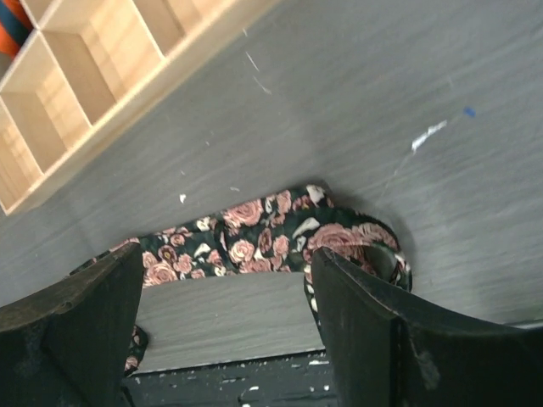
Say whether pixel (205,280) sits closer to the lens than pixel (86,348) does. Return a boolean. False
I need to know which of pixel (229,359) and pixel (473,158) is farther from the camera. pixel (229,359)
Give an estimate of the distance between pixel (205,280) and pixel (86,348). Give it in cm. 31.5
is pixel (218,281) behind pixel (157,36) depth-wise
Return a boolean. True
